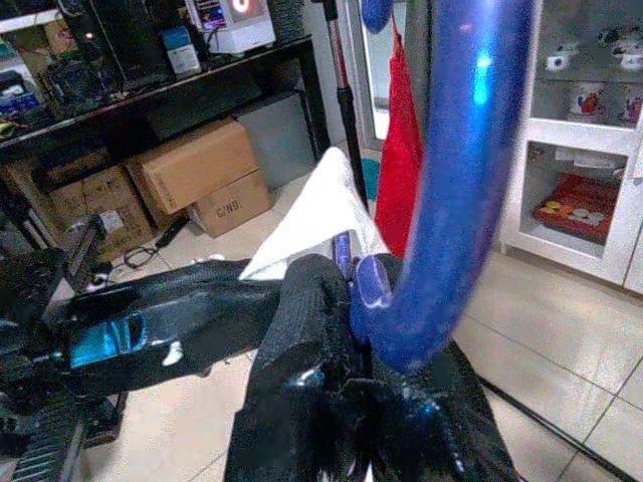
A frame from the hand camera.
Between the spot at pixel x=586, y=384 and the spot at pixel x=307, y=239, the one more in the foreground is the spot at pixel x=307, y=239.
The distance from the camera to the spot at pixel x=582, y=48 minus the distance to the spot at pixel x=306, y=259 comes out to 82.1 centimeters.
The distance from the camera to the spot at pixel x=42, y=273 minus the distance to the spot at pixel x=443, y=371 comes out to 6.5 centimeters.
Seen from the camera, the spot at pixel x=340, y=226 lies at a depth of 11.7 centimeters.
